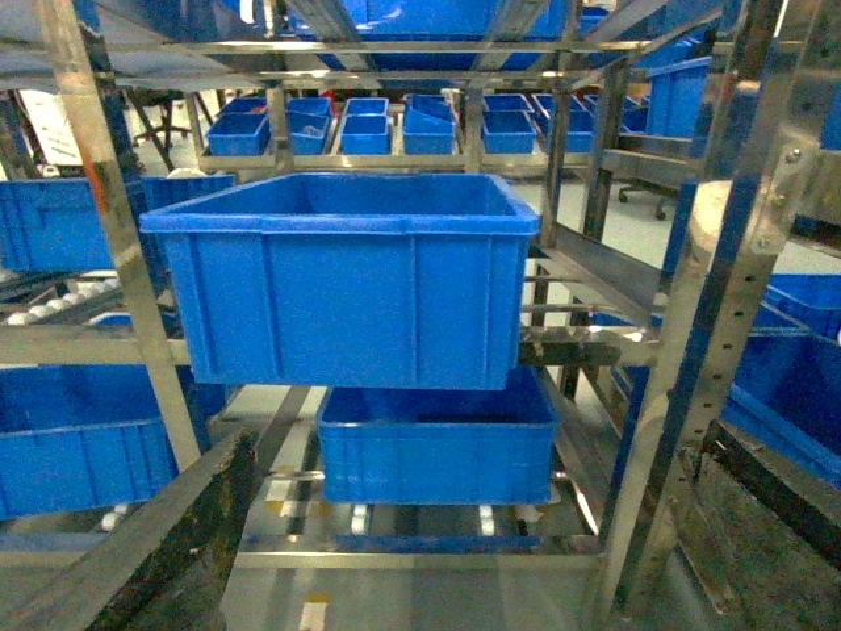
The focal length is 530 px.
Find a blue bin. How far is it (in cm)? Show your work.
Pixel: (377, 316)
Opposite edges: (174, 281), (522, 281)
Size in the image = 522 - 174 = 348 px
Real size ≈ 32.1 cm
Distance from the camera = focal length * real size / size in the image = 530 * 32.1 / 348 = 48.9 cm
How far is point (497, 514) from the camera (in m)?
1.27
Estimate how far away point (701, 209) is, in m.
0.59
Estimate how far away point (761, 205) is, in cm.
61.1
